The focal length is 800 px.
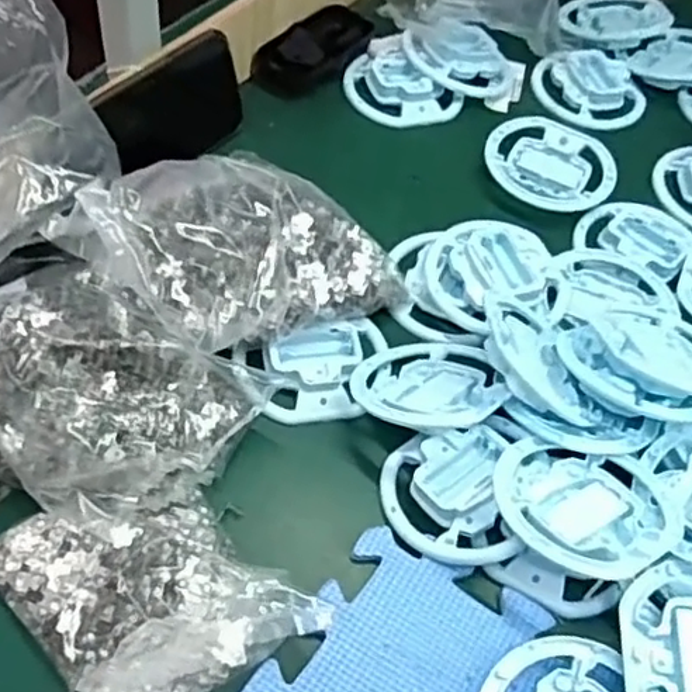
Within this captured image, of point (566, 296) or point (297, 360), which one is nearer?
point (297, 360)

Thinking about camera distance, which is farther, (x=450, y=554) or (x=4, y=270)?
(x=4, y=270)

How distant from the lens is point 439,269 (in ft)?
1.90

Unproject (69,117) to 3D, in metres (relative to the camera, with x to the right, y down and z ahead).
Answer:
(-0.169, -0.139, 0.509)

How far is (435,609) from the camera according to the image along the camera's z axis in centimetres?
44.4

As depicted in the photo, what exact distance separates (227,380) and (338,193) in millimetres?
225

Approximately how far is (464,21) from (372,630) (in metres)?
0.52

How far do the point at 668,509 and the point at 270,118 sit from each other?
441 mm

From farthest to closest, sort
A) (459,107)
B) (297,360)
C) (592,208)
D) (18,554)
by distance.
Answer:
1. (459,107)
2. (592,208)
3. (297,360)
4. (18,554)

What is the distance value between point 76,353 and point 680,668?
0.38 m

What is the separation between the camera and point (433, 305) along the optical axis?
0.56 metres

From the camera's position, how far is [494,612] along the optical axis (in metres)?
0.44

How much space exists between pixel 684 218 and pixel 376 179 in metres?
0.25

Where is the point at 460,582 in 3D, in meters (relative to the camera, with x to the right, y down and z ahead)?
(0.068, 0.140, 0.464)

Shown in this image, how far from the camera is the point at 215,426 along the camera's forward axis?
1.549ft

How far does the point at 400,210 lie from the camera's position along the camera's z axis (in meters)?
0.66

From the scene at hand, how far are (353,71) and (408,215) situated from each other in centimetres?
15.8

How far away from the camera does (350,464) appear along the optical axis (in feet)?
1.73

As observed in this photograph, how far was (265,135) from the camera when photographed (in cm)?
67.5

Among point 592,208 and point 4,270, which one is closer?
point 4,270

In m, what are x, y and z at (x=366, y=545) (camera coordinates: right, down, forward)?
(0.012, 0.117, 0.461)

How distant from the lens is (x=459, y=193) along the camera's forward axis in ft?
2.19

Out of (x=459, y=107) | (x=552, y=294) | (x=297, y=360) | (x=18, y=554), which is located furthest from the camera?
(x=459, y=107)
